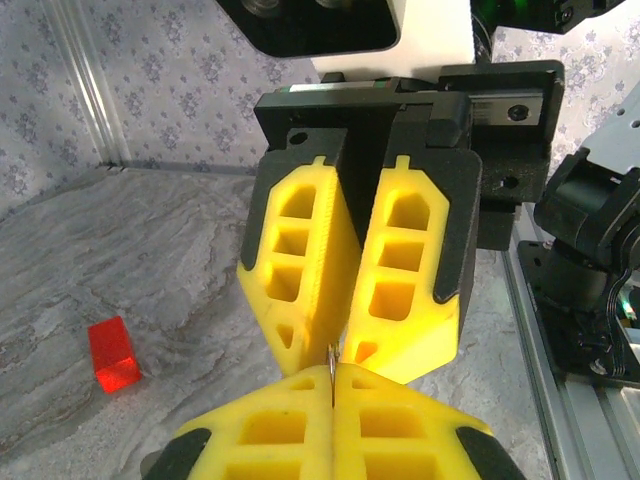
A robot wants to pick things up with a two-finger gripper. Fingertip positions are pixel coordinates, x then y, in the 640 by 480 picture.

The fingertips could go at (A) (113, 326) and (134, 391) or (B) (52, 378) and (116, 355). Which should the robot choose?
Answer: A

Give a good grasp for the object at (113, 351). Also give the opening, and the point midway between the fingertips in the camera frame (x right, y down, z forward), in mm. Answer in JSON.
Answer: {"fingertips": [[86, 371], [147, 346]], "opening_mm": 53, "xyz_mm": [-188, 107, 354]}

